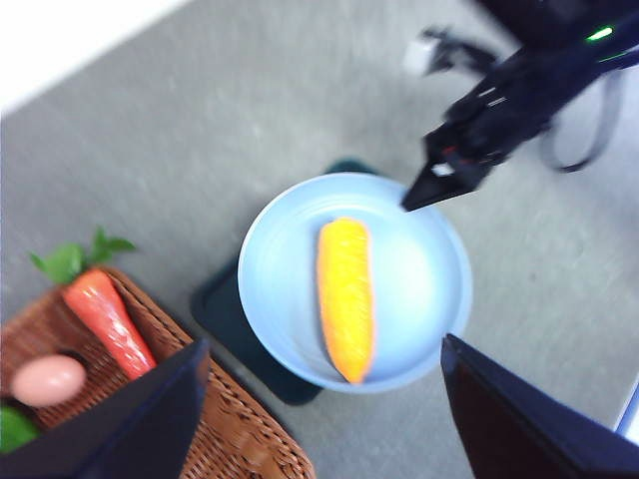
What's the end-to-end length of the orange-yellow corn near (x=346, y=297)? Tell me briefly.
It's 5.9 inches long.

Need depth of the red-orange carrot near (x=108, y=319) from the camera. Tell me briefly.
Depth: 15.8 inches.

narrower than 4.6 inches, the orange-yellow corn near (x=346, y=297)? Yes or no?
yes

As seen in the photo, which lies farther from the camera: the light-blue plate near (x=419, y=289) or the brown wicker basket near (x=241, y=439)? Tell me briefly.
The farther one is the light-blue plate.

